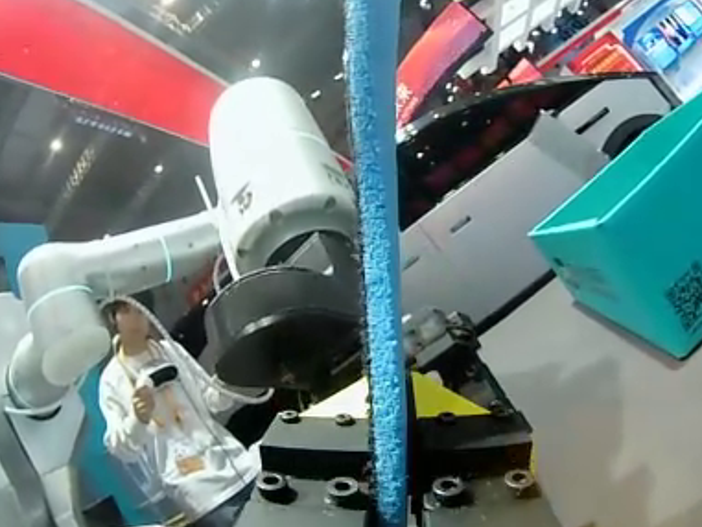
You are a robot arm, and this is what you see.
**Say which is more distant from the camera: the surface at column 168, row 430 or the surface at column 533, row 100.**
The surface at column 533, row 100

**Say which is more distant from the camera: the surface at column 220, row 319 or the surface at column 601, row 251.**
The surface at column 601, row 251

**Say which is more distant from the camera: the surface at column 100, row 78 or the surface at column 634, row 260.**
The surface at column 100, row 78

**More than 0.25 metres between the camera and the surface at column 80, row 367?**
Yes

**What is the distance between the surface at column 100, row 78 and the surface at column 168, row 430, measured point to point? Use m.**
5.303 metres

